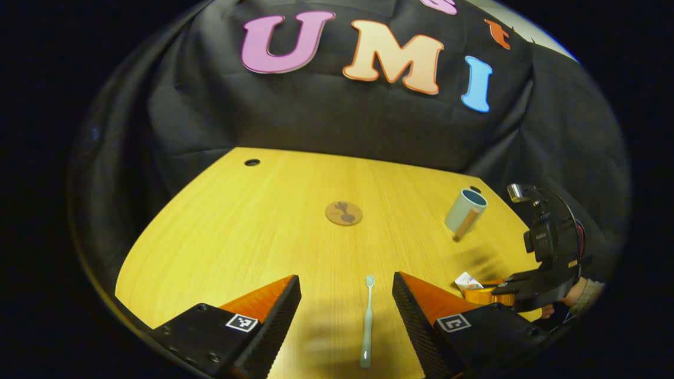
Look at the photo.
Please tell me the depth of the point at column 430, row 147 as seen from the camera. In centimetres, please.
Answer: 65.6 centimetres
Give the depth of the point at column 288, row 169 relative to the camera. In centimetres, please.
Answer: 56.3 centimetres
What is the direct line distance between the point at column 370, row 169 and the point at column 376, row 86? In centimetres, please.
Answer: 32.5 centimetres
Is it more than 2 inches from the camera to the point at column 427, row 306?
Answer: Yes
